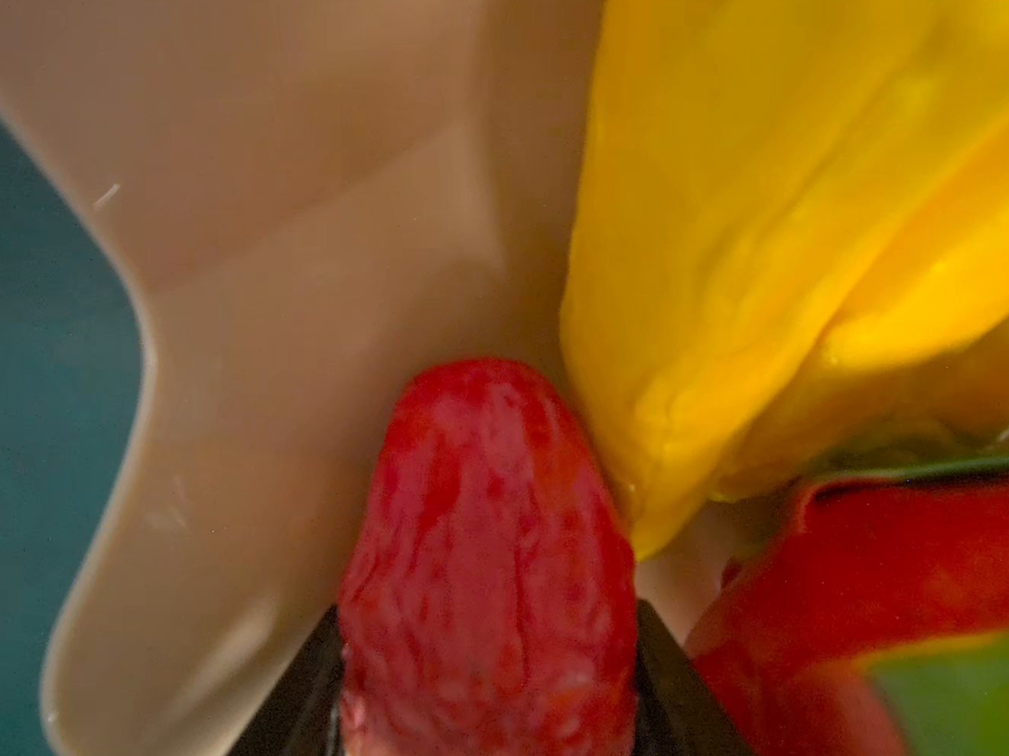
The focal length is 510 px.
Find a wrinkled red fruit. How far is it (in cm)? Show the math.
Position in the image: (485, 594)
Edges: (341, 590), (633, 590)
Size in pixels = 633 − 341 = 292 px
Actual size ≈ 4.3 cm
Distance = focal length × actual size / size in pixels = 510 × 4.3 / 292 = 7.5 cm
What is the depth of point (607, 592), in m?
0.072
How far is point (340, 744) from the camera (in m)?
0.067
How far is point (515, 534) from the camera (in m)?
0.073
